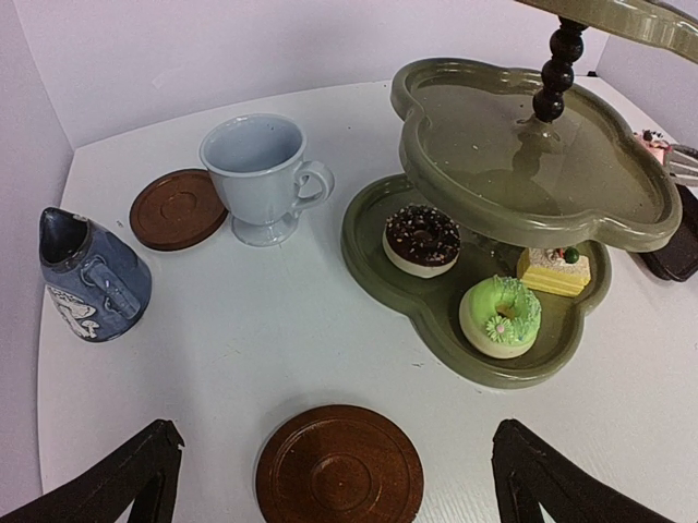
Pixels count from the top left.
If the photo were read like a map with north at the top, which of the yellow cake seen at (x=543, y=271) or the white mug would be further north?
Answer: the white mug
On which side of the yellow cake seen at (x=543, y=271), right or left as the camera sees it, should a brace go so it doesn't tip when the gripper pulls it sideways?
Answer: left
If the photo were mistakenly rotated 180 degrees and then flipped left-to-right, which side of centre would the green doughnut cake seen at (x=500, y=309) be on, right or left?
Answer: right
If the gripper were directly over the white mug but should be over the yellow cake seen at (x=543, y=271), which way should it shift to correct the error, right or left?
Answer: right
If the gripper swept sideways toward the white mug, which of its sides, left or right, would the gripper reach first, as seen from the camera?
Answer: right
